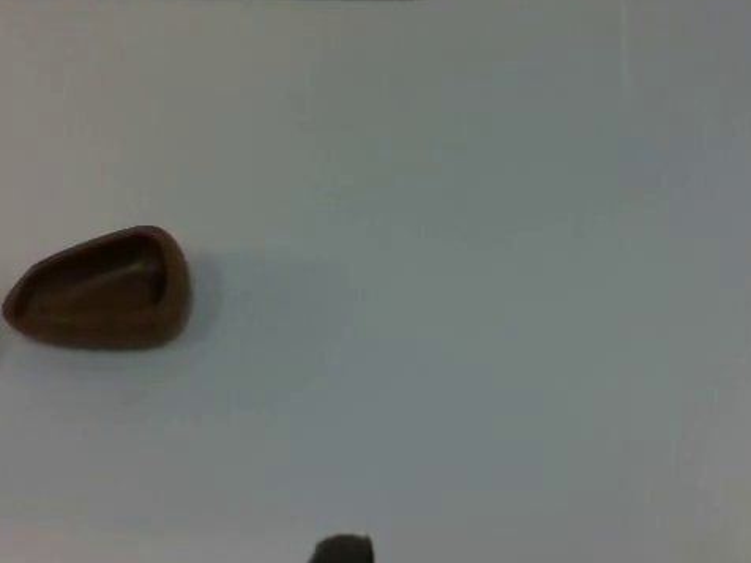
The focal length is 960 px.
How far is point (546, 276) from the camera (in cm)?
53.1
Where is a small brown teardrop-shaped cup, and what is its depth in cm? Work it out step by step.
Position in the image: (112, 290)
Edges: (8, 296), (189, 284)
Size in pixels = √((189 − 8)² + (296 − 284)²) = 181 px
Actual size ≈ 9.5 cm
Distance from the camera = focal length × actual size / size in pixels = 960 × 9.5 / 181 = 50.4 cm
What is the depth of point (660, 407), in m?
0.470
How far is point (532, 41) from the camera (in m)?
0.679
